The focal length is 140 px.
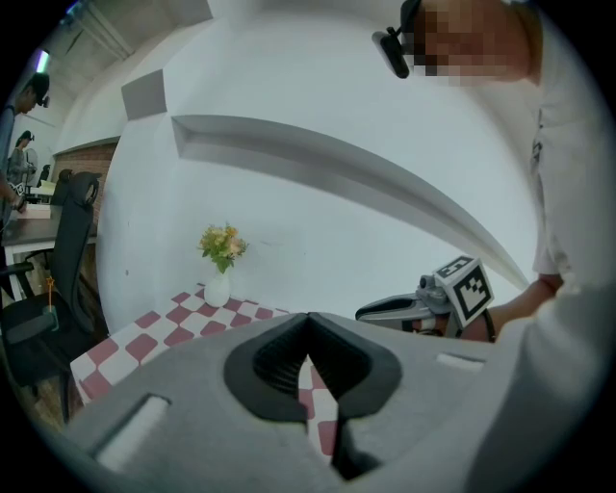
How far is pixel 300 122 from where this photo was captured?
0.42 meters

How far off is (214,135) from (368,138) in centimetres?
71.5

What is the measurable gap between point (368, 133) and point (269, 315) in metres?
0.83

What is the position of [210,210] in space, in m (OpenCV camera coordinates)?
(-0.452, -0.159, 0.588)

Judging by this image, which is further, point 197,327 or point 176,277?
point 176,277

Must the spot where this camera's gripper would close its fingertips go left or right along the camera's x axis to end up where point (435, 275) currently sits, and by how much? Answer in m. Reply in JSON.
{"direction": "right", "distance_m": 0.195}

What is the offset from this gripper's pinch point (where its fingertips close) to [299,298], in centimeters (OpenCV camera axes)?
(-4.8, 20.0, 54.3)

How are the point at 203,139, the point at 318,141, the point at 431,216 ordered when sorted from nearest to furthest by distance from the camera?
the point at 318,141 → the point at 203,139 → the point at 431,216

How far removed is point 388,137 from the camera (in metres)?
0.44

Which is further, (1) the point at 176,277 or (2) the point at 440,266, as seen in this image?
(2) the point at 440,266

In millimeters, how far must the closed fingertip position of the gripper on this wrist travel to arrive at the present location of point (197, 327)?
487

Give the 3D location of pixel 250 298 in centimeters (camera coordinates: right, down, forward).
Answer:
(-27.2, 25.2, 63.8)

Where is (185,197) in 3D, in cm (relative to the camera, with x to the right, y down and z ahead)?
(-60.5, -23.1, 57.1)

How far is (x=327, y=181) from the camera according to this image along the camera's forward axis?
611 millimetres

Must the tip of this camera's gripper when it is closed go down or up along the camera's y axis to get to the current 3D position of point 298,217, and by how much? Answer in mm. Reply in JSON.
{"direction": "up", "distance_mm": 173}

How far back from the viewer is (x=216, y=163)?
56.8 centimetres

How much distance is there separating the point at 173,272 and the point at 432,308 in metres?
0.99

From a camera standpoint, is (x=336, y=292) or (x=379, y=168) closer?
(x=379, y=168)

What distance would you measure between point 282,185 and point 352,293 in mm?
596

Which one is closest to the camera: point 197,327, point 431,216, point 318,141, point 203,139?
point 197,327

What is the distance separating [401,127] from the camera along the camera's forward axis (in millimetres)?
437

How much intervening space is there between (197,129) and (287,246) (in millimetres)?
747

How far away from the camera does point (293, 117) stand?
421 millimetres

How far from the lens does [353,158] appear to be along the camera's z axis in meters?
0.53

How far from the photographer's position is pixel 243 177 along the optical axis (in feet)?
1.92

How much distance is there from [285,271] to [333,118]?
25.32 inches

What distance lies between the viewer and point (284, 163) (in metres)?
0.59
